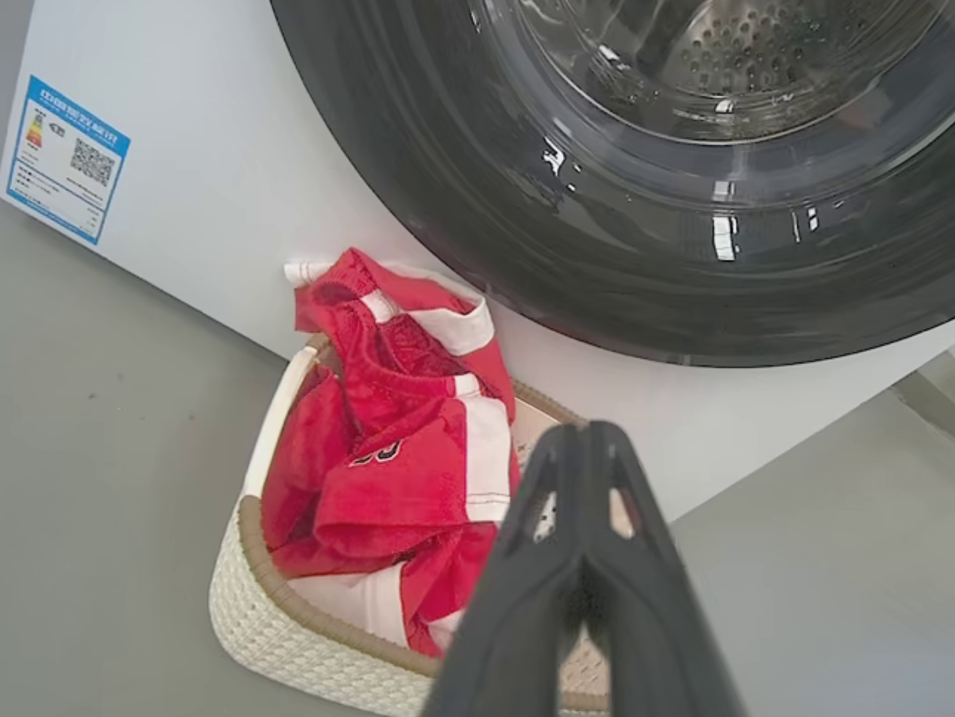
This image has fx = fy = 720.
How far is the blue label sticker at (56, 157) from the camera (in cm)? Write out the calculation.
Actual size ≈ 7.6 cm
Edge pixels: (16, 144), (119, 178)
Size in pixels = √((119 − 16)² + (178 − 144)²) = 108 px
Depth = focal length × actual size ÷ size in pixels = 720 × 7.6 ÷ 108 = 50.7 cm
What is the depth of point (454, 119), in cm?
39.4
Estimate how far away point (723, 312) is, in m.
0.447
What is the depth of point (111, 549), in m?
0.435
